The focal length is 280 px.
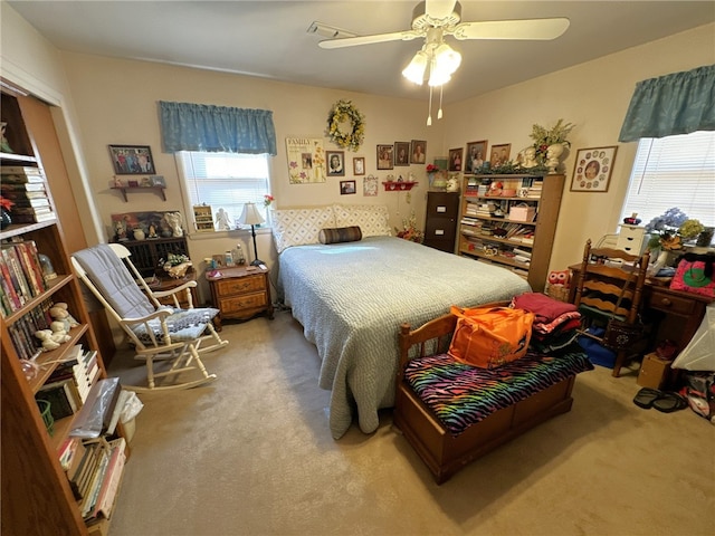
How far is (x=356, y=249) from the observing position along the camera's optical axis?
2.98 meters

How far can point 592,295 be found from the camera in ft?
7.97

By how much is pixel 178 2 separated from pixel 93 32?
886 mm

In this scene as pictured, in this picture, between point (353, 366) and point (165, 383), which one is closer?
point (353, 366)

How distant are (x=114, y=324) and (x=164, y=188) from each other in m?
1.42

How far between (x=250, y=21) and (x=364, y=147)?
198cm

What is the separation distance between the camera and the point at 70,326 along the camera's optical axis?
137 cm

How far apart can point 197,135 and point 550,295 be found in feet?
12.7

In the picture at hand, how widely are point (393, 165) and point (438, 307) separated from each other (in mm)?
2788

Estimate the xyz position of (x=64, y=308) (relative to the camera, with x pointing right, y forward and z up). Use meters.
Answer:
(-1.39, 1.34, -0.19)

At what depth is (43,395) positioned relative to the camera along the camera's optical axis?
3.76ft

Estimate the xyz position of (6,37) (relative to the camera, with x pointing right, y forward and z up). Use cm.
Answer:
(-203, 163, 133)

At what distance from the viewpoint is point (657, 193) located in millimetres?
2336

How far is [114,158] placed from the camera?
2.60m

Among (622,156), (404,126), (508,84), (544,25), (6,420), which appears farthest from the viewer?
(404,126)

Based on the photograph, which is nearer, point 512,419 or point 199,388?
point 512,419

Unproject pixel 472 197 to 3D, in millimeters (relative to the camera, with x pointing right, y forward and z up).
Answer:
(1473, 3631, 913)

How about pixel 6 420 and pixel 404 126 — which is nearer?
pixel 6 420

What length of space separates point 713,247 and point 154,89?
4709 millimetres

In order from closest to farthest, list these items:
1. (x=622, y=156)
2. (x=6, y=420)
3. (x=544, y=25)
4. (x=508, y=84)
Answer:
1. (x=6, y=420)
2. (x=544, y=25)
3. (x=622, y=156)
4. (x=508, y=84)

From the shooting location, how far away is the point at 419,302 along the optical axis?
5.61 feet

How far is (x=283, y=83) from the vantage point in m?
3.08

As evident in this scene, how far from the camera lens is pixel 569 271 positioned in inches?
110
